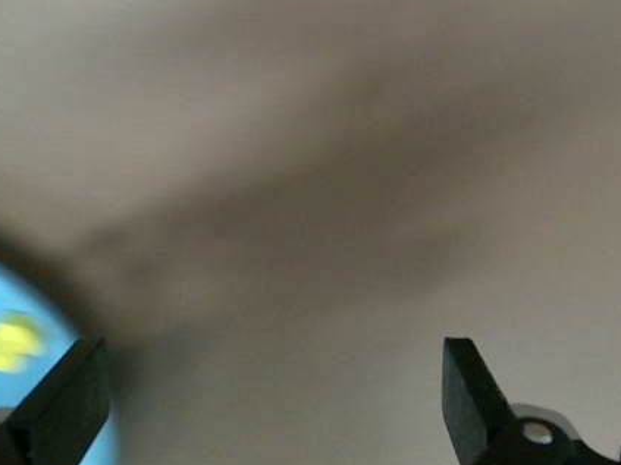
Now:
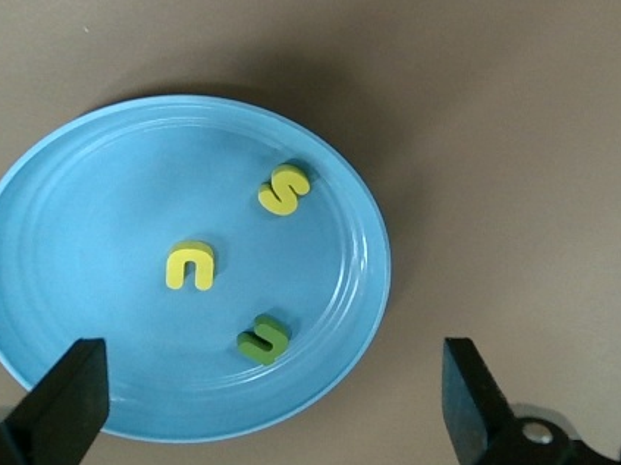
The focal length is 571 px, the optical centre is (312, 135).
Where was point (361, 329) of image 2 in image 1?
out of view
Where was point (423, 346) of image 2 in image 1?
out of view
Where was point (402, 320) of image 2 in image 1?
out of view
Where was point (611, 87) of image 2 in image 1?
[430, 320]
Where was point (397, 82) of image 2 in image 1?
[173, 256]
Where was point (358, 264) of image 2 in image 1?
hidden
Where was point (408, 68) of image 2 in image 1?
[189, 243]
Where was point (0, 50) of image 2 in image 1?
out of view
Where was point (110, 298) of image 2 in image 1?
out of view
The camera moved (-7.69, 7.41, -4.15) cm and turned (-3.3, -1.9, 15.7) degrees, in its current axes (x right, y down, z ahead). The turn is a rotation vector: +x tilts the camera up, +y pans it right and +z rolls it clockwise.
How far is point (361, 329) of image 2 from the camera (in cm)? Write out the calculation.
Same point in image 1: out of view, so can't triangulate
Depth by eye ≈ 29.8 cm
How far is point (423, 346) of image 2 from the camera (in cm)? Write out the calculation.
Same point in image 1: out of view, so can't triangulate
Depth by eye ≈ 33.6 cm
